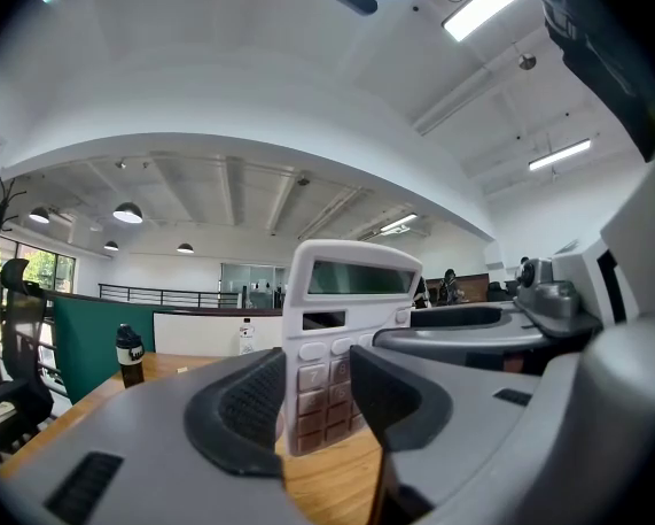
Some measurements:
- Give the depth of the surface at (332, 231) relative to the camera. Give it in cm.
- Around 572.3 cm.
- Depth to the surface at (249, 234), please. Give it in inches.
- Around 214.7 in.
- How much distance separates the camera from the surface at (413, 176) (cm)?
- Around 176.1 cm.
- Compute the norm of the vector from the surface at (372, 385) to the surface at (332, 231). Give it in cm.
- Around 575.7 cm.
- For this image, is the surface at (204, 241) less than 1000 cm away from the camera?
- Yep.
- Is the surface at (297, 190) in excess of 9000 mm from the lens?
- Nope.
